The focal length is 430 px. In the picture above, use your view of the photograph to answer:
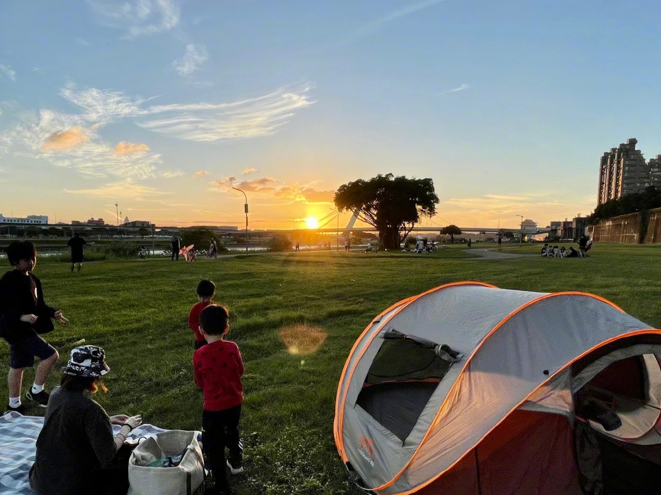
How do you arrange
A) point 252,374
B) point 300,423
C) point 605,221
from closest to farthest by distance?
point 300,423 < point 252,374 < point 605,221

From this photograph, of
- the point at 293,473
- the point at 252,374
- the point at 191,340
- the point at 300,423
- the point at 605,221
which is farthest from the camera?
the point at 605,221

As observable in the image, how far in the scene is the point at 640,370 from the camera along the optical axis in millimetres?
4586

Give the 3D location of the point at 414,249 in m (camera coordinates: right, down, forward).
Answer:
(9.30, 0.26, 49.56)

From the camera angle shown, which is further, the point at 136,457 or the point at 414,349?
the point at 414,349

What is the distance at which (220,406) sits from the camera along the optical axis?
3.68m

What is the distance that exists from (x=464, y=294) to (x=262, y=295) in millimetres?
10113

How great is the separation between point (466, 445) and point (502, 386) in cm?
53

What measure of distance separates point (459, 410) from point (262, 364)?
14.8ft

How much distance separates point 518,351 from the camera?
349cm

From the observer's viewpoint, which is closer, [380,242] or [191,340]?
[191,340]

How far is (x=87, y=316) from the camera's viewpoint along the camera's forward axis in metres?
10.5

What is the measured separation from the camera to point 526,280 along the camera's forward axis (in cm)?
1865

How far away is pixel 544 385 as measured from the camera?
10.9ft

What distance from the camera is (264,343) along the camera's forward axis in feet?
28.1

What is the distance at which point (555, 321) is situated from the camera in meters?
3.60

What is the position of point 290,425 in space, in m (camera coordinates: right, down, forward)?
(-0.49, 2.11, 5.06)

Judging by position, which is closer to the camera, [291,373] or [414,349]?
[414,349]

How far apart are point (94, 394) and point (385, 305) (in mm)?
8314

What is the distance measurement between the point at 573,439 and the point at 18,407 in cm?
616

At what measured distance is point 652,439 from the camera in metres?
4.21

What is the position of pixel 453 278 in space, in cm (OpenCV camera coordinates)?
(504, 134, 1827)

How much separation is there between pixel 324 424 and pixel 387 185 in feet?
148
